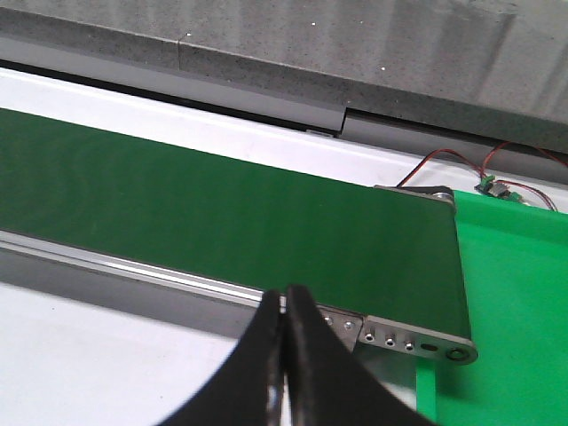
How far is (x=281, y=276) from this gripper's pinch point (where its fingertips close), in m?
0.21

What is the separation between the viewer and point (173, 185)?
38.2 cm

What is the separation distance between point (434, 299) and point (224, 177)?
0.20 meters

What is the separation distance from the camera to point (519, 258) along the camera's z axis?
1.463ft

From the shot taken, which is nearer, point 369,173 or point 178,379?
point 178,379

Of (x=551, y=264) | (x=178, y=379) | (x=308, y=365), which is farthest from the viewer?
(x=551, y=264)

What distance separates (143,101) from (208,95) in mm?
92

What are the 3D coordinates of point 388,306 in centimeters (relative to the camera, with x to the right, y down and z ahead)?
(7.2, 7.4, 31.3)

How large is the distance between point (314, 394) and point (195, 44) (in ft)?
1.72

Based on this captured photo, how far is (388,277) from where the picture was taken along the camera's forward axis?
1.091 ft

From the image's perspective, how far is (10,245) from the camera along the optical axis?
0.33 m

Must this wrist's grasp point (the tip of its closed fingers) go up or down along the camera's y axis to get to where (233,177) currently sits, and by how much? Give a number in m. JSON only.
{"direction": "up", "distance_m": 0.056}

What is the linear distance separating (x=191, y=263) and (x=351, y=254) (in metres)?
0.12

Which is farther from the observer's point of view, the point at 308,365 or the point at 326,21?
the point at 326,21

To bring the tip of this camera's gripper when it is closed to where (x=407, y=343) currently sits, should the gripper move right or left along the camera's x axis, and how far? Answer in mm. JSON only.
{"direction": "right", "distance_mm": 83}

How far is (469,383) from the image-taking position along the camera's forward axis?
34.2cm

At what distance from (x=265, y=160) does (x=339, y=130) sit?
111 millimetres

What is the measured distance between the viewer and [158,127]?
1.826 ft

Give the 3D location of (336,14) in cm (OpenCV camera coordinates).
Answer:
(7.4, -28.4, 65.7)

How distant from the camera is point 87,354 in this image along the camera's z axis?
332 millimetres

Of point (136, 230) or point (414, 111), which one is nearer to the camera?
point (136, 230)

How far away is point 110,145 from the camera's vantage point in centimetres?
41.1

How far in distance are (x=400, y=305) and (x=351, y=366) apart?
0.25m

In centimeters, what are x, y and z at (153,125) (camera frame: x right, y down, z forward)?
(-17.2, -10.0, 55.8)

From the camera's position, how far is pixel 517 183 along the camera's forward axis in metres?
0.53

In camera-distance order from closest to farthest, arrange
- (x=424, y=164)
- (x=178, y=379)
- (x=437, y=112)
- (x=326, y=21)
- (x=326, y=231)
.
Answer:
(x=178, y=379) → (x=326, y=231) → (x=437, y=112) → (x=424, y=164) → (x=326, y=21)

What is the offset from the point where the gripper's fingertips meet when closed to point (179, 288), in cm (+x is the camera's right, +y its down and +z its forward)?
(-7.9, 3.0, 20.1)
